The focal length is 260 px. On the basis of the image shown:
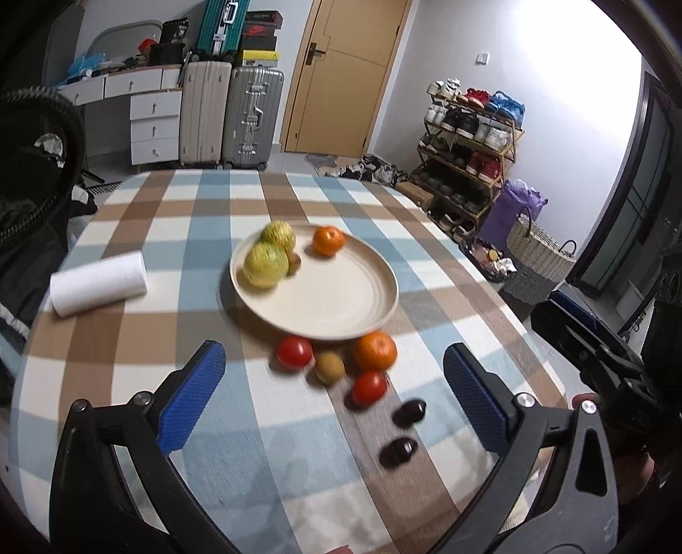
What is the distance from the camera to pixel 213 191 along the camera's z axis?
0.506 metres

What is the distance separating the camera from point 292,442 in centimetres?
19.7

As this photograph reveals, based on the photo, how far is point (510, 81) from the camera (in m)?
1.304

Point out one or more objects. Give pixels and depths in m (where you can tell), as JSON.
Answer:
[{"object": "white paper roll", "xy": [98, 283]}, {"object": "wicker basket", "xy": [537, 255], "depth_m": 0.993}, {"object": "cream plate", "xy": [333, 298], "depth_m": 0.350}, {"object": "small brown fruit", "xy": [294, 262], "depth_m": 0.357}, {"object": "brown kiwi", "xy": [329, 367], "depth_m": 0.246}, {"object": "orange", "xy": [328, 240], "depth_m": 0.401}]

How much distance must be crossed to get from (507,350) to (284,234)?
40.3 centimetres

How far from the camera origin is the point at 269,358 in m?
0.262

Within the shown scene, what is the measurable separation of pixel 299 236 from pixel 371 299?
0.529 ft

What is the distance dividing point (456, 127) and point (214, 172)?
1.747m

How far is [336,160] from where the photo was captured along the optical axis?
265.5 centimetres

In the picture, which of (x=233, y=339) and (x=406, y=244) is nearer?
(x=233, y=339)

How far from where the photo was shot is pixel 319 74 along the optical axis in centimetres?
206.3

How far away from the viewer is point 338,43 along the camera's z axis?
1856 millimetres

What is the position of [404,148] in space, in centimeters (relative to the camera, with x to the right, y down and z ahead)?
(73.1, -124.4, 246.0)

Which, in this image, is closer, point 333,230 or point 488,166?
point 333,230

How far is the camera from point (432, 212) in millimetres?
1931

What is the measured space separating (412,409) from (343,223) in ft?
1.253

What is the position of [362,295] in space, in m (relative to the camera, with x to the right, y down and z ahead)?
(0.039, 0.038, 0.366)
